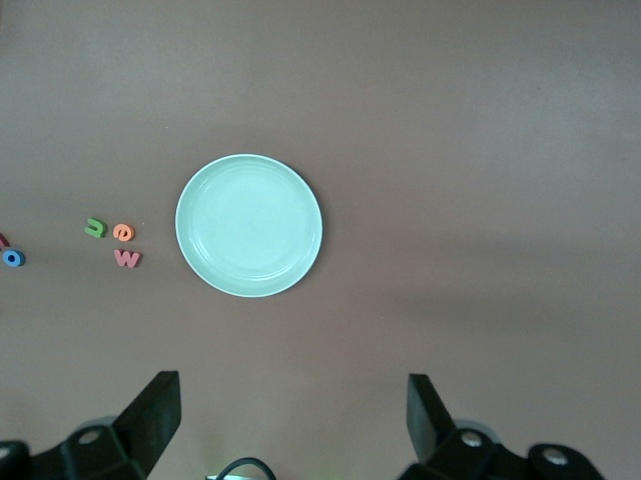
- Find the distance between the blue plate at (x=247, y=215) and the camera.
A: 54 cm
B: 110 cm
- A
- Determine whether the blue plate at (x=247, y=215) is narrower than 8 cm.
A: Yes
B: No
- B
